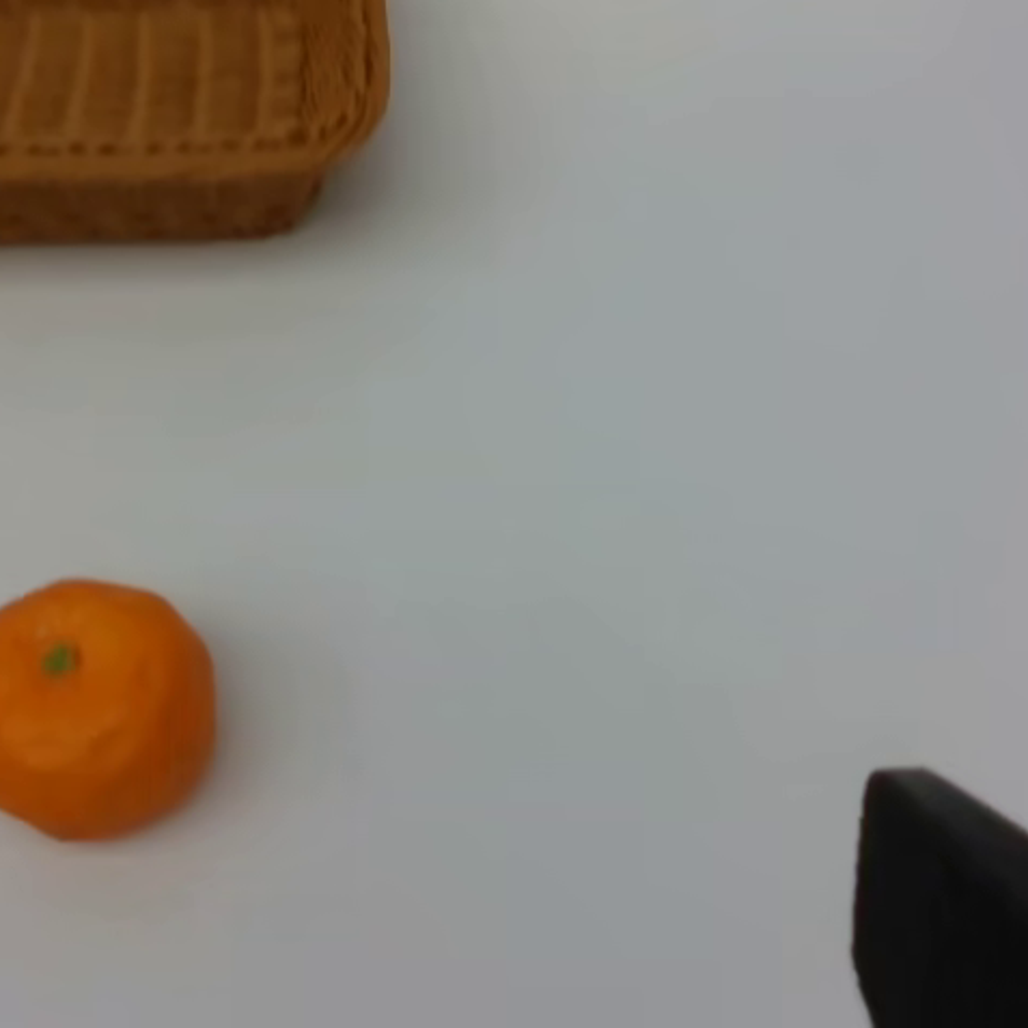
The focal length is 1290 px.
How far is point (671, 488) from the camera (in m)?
0.435
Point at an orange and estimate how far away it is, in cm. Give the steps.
Pixel: (80, 707)
Endpoints: (79, 580), (79, 839)
Size in the image = 839 - 580 = 259 px
Physical size: about 7.1 cm
Depth = focal length * physical size / size in the image = 1290 * 7.1 / 259 = 35.4 cm
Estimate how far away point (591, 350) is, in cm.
47.2
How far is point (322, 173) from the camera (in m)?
0.466
